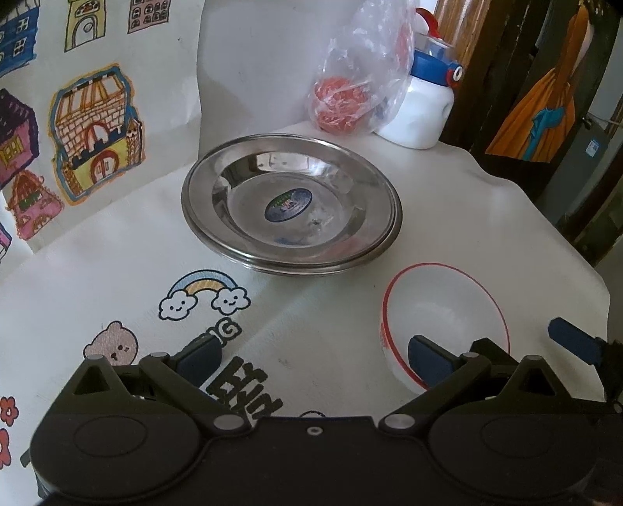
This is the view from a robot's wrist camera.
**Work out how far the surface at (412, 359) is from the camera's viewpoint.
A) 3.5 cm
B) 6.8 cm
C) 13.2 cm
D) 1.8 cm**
C) 13.2 cm

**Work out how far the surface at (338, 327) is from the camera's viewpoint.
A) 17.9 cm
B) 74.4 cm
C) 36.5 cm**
A) 17.9 cm

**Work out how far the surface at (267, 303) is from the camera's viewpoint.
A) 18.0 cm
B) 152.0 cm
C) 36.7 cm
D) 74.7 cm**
A) 18.0 cm

